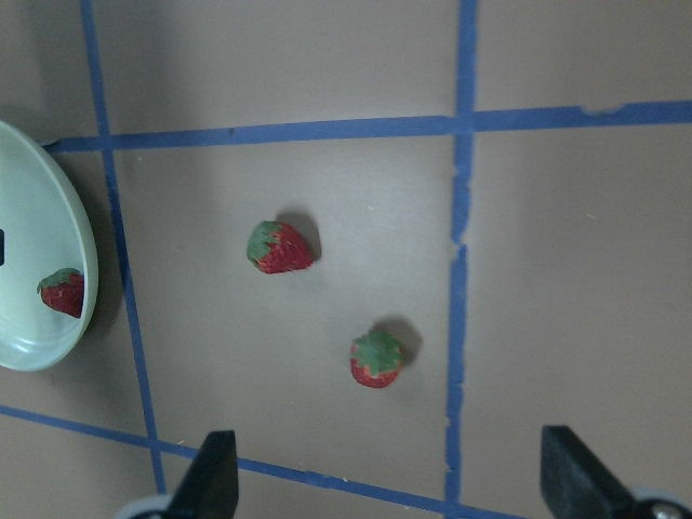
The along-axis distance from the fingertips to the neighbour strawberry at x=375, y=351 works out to 12cm.
